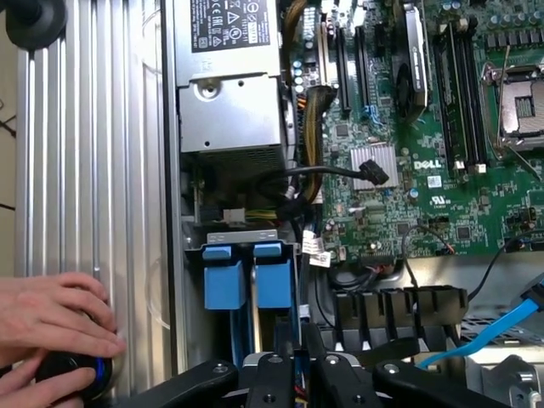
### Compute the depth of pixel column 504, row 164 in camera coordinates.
13.2 inches

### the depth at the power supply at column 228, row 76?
8.3 inches

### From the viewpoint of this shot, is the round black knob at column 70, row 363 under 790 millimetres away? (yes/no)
yes

